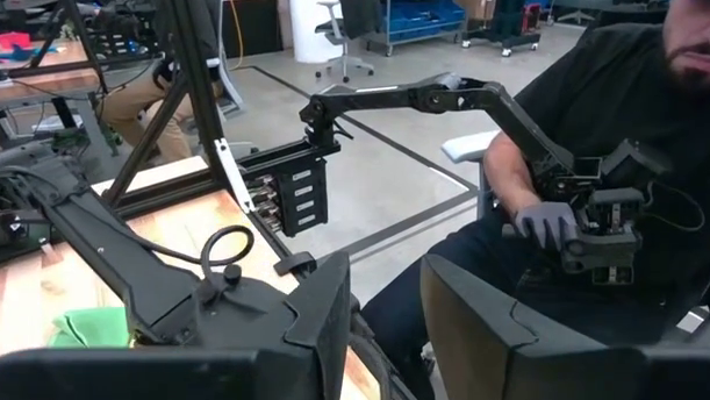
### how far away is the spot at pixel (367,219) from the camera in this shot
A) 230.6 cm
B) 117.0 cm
A

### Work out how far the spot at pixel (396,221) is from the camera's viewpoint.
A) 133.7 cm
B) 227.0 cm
B

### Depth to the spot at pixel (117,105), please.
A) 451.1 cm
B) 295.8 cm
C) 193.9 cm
C

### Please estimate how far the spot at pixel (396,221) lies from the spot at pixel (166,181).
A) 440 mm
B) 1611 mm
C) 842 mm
B

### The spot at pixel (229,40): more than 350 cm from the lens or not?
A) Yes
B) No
A

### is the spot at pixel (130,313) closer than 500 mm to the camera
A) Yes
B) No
A

